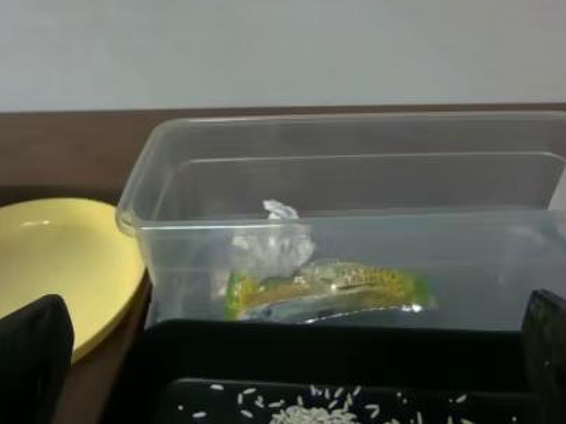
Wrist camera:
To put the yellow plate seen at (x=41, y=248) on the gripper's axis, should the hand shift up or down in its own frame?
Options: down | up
down
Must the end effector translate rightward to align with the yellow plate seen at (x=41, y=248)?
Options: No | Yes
No
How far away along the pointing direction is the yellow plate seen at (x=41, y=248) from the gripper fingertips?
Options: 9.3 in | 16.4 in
9.3 in
